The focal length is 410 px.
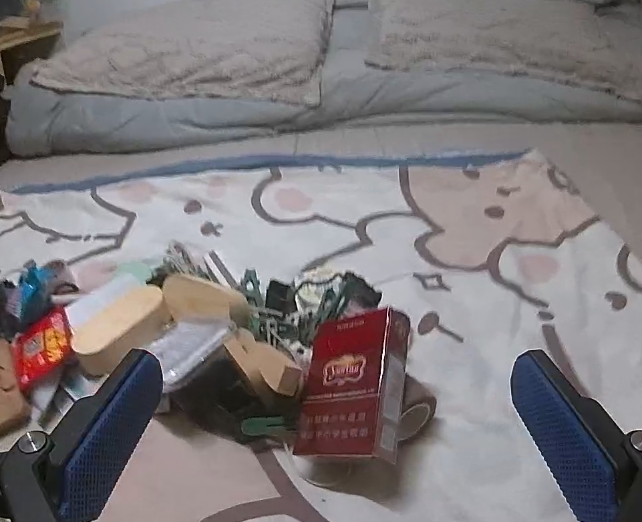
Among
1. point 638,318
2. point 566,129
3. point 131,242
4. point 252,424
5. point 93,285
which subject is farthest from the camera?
point 566,129

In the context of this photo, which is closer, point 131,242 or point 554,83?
point 131,242

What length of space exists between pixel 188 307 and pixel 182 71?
65.9 cm

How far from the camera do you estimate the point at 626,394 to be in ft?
0.719

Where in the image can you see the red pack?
[356,383]

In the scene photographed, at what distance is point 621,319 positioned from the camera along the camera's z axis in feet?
0.893

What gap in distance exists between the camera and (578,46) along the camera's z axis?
71.0 cm

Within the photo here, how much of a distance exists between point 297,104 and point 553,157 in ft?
1.597

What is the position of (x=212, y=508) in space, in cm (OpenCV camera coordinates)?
(-6.4, 14.4, 20.3)

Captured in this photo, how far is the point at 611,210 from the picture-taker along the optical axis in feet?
1.455

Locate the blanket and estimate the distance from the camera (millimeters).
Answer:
[503, 230], 417 millimeters

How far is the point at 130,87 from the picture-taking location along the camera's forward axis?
762 mm

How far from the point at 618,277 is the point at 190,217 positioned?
0.470 m

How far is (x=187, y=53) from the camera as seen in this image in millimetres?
788

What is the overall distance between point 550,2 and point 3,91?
56.06 inches

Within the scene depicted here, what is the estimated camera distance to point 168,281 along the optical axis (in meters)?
0.338

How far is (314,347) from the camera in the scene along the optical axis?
10.01 inches

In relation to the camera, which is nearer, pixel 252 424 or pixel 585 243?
pixel 252 424

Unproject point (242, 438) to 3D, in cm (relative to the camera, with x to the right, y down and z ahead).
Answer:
(-5.1, 11.5, 24.7)
